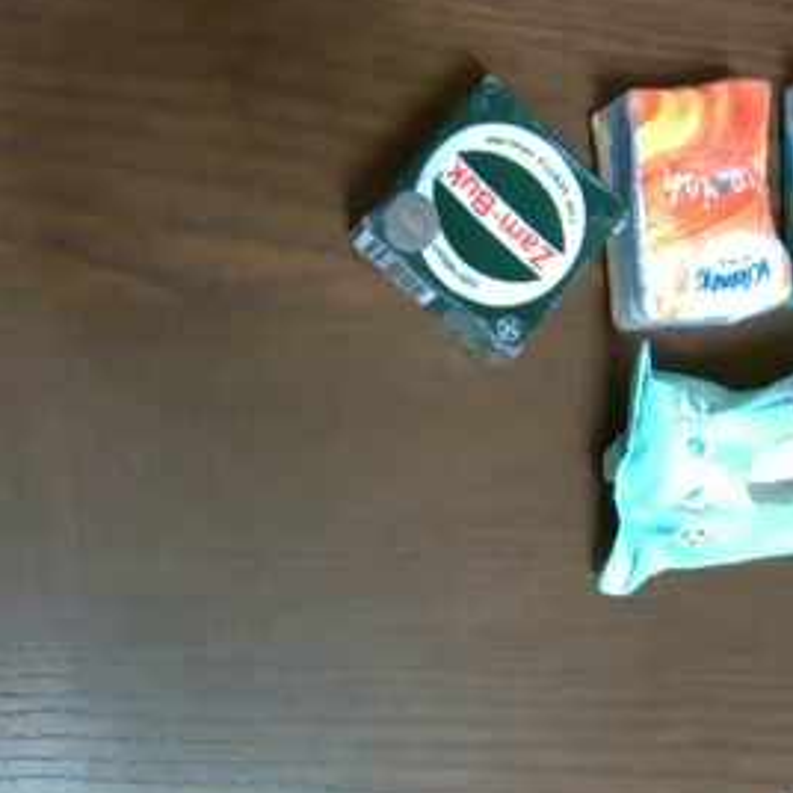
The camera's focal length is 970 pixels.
object width the dark green Zam-Buk packet at (498, 217) ... 6.0 centimeters
Euclidean distance the orange pack at (682, 140) to the dark green Zam-Buk packet at (498, 217) ... 6.3 centimeters
